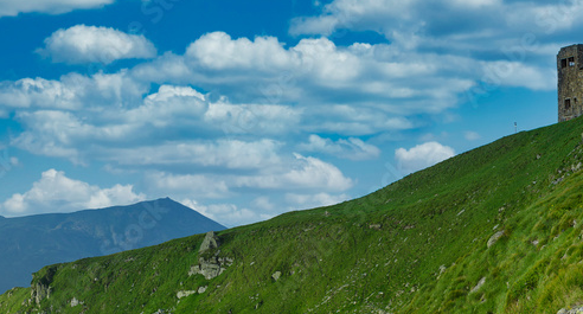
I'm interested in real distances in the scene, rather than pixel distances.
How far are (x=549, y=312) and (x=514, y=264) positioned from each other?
413 inches

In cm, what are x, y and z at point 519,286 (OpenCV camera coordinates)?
(971, 572, 2505)

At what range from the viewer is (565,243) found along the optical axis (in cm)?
2702

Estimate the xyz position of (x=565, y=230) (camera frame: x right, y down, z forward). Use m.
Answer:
(13.57, 3.84, 29.62)

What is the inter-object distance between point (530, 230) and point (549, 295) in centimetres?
1451

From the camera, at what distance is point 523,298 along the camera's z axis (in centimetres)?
2381

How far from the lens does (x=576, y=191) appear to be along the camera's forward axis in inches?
1564

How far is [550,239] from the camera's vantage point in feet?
101

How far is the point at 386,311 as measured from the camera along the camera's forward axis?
74.2 m

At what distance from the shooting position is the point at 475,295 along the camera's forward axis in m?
29.8

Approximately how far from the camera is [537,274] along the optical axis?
2498 centimetres

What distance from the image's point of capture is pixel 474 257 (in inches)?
1508

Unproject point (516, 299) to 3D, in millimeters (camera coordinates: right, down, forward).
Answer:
(9403, 6190, 24589)

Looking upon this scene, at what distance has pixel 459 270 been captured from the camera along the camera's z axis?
38.7 m
